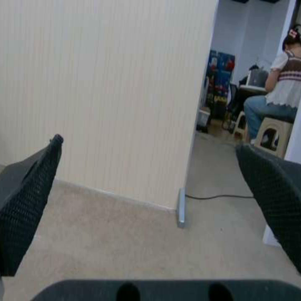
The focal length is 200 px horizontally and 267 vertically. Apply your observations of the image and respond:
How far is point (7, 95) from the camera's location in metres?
1.05

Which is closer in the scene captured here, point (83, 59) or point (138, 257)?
point (138, 257)

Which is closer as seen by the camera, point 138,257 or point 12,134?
point 138,257

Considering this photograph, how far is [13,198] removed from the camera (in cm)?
6.8

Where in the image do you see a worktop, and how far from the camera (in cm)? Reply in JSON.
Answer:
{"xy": [253, 87], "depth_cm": 292.7}

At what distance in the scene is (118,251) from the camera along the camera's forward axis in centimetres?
80.0

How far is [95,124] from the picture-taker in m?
1.09

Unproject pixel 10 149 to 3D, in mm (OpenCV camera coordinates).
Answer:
(-790, -6, 1098)

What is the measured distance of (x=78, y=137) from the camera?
1099 millimetres

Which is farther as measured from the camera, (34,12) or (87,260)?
(34,12)

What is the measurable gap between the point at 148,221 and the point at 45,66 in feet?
2.63

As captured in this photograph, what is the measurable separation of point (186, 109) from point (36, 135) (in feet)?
2.70

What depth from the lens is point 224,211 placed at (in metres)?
1.34

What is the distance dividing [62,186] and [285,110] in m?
2.39

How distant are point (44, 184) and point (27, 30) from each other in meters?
1.17

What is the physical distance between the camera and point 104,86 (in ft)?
3.48

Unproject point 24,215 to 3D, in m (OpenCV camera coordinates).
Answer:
(-0.049, 0.019, 0.076)

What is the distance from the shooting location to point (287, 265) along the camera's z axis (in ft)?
3.31
